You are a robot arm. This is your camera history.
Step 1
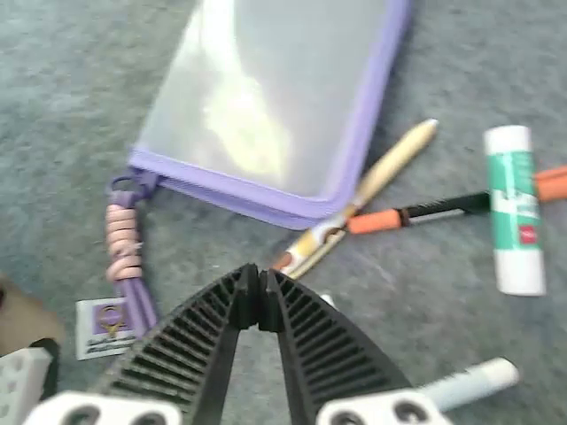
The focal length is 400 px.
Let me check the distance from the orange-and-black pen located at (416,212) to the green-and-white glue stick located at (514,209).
4.7cm
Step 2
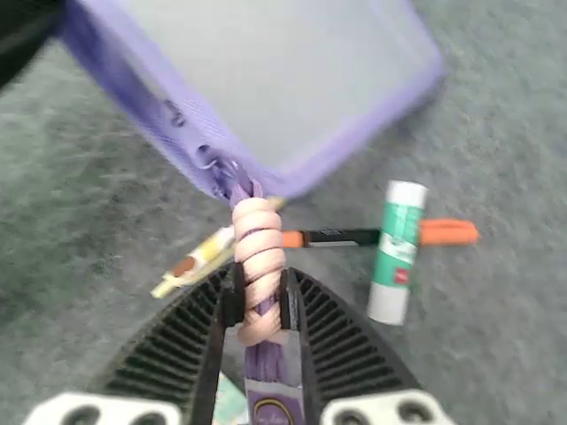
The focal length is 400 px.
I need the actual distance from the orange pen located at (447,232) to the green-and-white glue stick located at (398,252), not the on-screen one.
4.5cm
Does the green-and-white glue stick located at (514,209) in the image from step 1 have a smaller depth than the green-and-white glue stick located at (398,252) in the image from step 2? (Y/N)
Y
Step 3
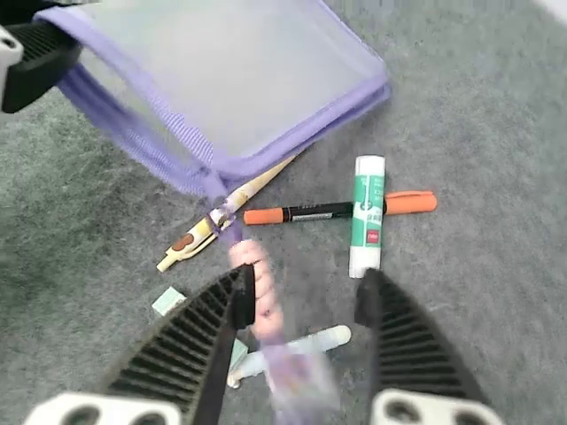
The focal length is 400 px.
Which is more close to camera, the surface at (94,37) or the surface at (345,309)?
the surface at (94,37)
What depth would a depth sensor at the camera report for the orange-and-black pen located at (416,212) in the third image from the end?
22.1cm
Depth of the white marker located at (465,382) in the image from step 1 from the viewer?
19.3cm
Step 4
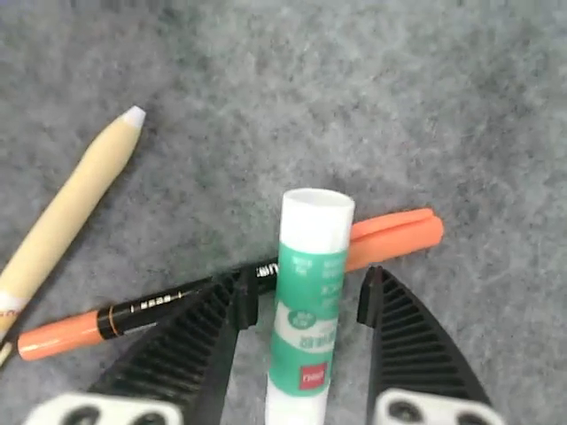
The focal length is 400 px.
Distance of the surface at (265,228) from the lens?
14.5cm
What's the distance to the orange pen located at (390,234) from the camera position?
14.0cm
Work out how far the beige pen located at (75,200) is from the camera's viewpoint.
12.8cm
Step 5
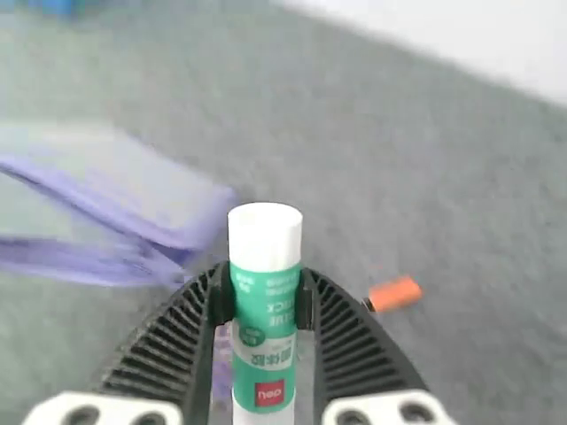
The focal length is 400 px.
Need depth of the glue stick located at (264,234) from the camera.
11.5cm
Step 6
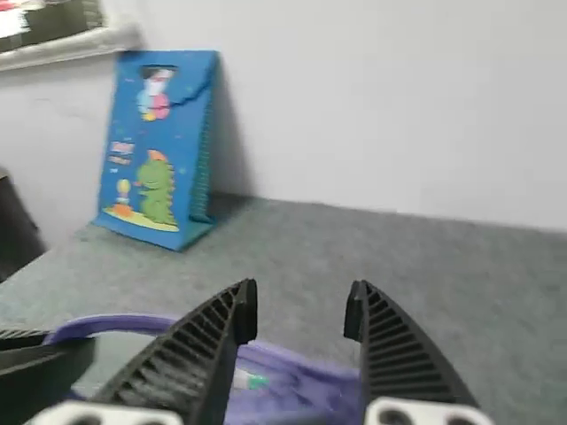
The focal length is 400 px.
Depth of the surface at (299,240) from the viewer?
50.3cm
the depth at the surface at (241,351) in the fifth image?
13.0cm
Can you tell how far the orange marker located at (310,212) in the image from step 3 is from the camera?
27.6cm
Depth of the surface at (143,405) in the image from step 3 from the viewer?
7.3cm
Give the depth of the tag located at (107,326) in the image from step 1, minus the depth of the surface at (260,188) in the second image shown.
4.8cm
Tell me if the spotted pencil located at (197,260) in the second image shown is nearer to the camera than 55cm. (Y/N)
Y
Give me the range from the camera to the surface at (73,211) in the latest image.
102.4cm
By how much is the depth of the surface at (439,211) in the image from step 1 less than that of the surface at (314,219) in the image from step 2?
3.4cm
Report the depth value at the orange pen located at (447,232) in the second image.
25.2cm
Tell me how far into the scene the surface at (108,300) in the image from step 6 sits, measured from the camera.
48.3cm
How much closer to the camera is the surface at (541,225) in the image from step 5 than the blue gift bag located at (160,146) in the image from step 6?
20.6cm
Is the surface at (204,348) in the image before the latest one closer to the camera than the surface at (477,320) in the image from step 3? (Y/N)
Y
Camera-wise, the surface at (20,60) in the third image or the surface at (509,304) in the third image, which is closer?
the surface at (20,60) in the third image
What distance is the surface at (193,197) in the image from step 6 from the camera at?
53.1cm
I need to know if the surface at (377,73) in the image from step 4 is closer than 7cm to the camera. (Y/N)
N
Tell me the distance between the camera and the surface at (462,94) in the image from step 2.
29.9cm
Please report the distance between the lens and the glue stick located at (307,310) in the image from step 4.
12.2cm
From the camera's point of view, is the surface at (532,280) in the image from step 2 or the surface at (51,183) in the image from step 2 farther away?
the surface at (532,280) in the image from step 2
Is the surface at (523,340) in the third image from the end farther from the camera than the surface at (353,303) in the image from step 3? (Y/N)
N
